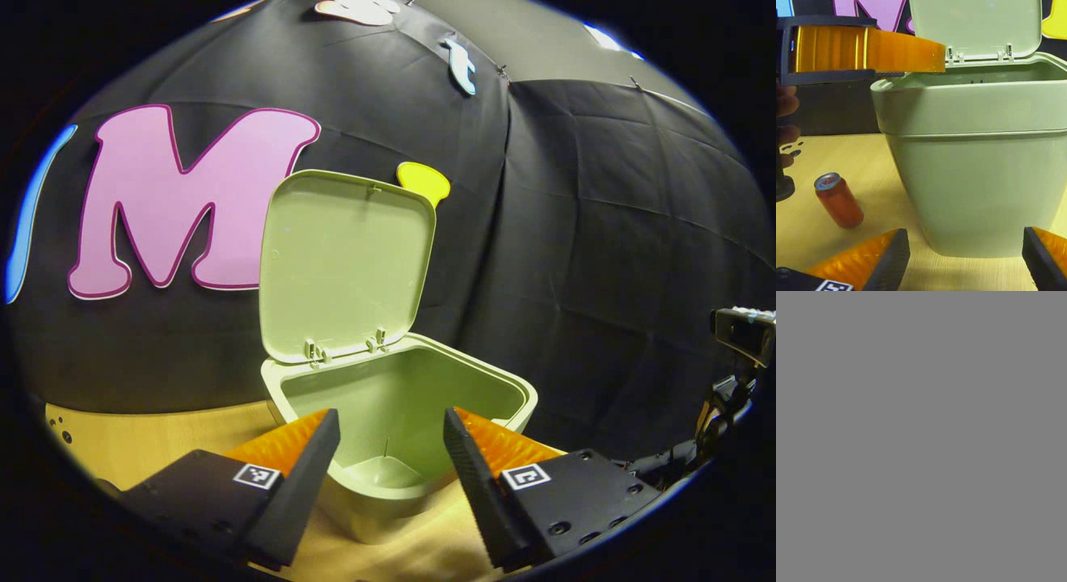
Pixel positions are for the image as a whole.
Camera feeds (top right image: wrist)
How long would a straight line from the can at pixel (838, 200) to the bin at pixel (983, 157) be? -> 0.177m
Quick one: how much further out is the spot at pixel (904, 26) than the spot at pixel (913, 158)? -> 0.162m
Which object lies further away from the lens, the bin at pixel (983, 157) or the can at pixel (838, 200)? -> The can
